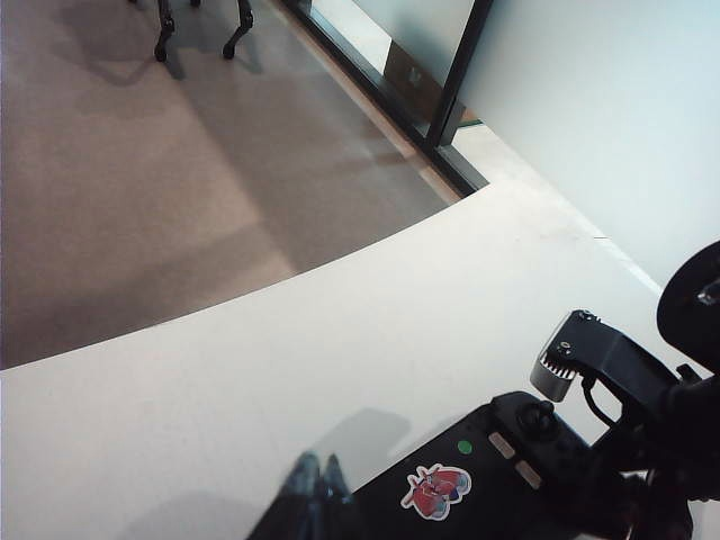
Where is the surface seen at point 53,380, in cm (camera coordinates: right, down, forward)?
(-21.7, 7.5, 35.2)

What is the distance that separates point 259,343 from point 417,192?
1434 mm

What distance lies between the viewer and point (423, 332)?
1.484 feet

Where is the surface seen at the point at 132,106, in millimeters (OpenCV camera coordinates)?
(-801, -557, 1733)

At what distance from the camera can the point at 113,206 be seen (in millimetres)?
1434

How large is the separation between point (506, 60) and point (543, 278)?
47.65 inches

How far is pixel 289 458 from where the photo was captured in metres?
0.355

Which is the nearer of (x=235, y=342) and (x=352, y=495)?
(x=352, y=495)

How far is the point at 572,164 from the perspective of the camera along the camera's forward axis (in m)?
1.434

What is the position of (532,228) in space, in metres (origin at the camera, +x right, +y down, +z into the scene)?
(0.185, -0.048, 0.581)

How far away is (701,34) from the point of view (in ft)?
3.515

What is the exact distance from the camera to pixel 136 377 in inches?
14.45

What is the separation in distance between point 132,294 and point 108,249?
164 mm

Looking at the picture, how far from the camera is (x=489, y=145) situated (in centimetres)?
215.0

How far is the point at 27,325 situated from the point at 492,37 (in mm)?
1468

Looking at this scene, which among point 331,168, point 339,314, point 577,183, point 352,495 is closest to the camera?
point 352,495

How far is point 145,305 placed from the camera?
1255mm

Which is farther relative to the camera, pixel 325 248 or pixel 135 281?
pixel 325 248

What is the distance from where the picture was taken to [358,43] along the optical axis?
2.260m

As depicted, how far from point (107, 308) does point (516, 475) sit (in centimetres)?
113.6

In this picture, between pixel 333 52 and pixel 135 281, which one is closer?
pixel 135 281

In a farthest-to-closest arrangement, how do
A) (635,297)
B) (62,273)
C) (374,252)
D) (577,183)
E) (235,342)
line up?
(577,183) → (62,273) → (635,297) → (374,252) → (235,342)

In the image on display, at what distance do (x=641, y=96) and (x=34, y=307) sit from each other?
150.3 centimetres
